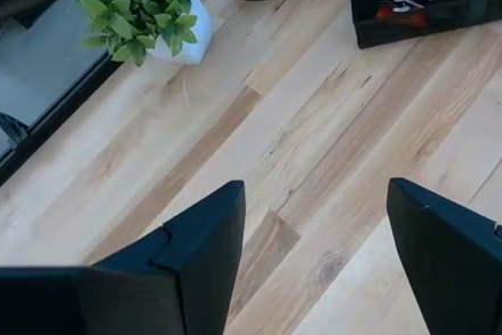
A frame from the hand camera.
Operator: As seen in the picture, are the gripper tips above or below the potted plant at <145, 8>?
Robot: below
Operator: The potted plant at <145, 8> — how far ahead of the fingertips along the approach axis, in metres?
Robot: 0.283 m
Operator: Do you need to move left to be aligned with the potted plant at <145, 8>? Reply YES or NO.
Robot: YES
